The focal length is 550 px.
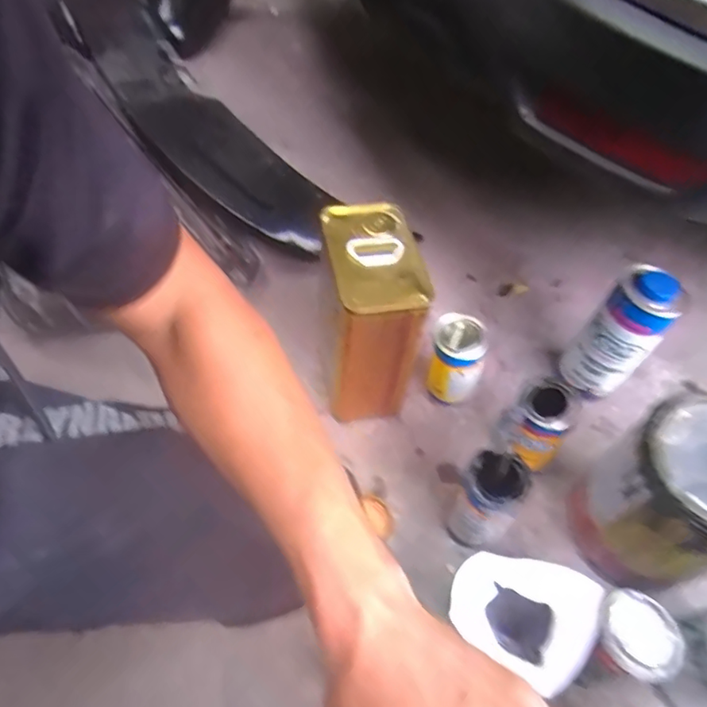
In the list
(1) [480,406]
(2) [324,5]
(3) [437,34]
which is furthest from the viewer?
(2) [324,5]

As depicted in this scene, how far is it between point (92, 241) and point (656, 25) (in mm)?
461

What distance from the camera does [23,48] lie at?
23.0 cm

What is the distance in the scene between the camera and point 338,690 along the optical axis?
0.835 feet

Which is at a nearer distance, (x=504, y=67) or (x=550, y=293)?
(x=504, y=67)

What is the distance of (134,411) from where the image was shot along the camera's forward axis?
1.538ft

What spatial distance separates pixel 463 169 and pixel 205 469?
85.9 cm

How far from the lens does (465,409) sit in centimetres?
80.1

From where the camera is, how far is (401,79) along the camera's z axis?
1.100 m

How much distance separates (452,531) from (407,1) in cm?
64.5

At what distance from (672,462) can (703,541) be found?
0.073m

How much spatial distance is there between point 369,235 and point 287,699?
1.701 feet

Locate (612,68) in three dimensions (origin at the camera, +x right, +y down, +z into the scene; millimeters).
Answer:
(227, -249, 480)

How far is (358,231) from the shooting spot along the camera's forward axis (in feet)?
2.122

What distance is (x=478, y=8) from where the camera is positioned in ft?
1.834

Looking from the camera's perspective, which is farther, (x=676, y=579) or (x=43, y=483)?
(x=676, y=579)

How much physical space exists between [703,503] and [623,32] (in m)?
0.418

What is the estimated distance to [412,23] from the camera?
675 mm

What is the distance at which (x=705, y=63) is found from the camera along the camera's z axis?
429 mm

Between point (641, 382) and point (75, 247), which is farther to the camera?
point (641, 382)

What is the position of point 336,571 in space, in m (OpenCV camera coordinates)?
(-0.009, 0.112, 0.280)

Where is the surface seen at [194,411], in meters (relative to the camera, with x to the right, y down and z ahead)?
(-0.102, 0.037, 0.350)

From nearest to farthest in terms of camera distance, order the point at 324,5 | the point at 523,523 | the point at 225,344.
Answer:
1. the point at 225,344
2. the point at 523,523
3. the point at 324,5
